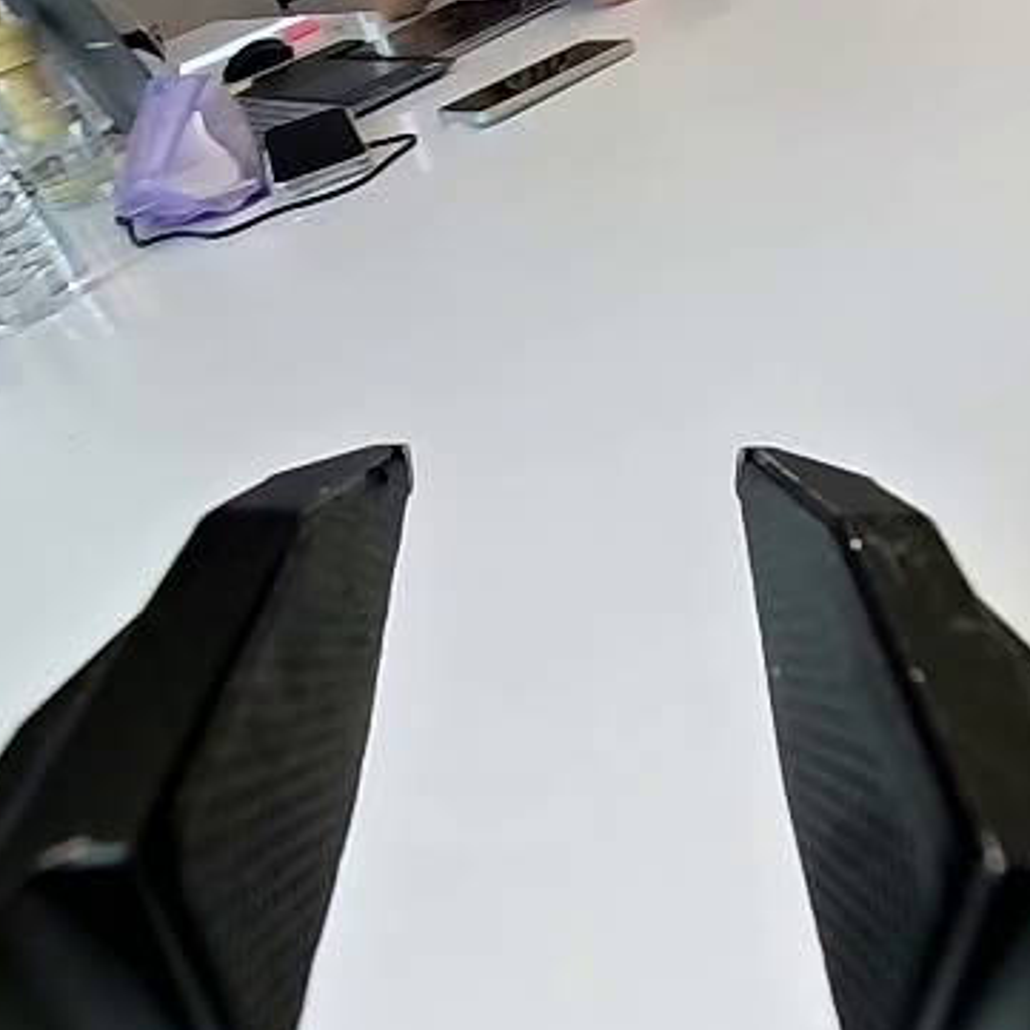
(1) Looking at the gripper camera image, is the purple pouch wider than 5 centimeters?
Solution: Yes.
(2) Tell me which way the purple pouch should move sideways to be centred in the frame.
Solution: right
